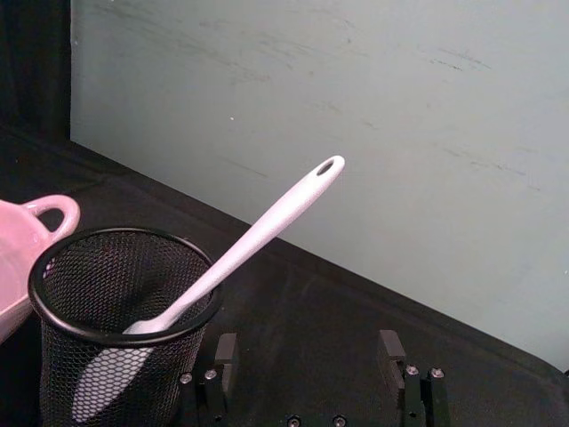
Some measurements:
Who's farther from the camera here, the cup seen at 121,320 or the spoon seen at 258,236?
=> cup
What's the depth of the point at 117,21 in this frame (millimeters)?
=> 748
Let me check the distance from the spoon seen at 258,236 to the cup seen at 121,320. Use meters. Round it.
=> 0.12
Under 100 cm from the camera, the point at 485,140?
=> Yes
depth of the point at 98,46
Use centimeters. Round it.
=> 78
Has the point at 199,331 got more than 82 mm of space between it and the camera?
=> Yes
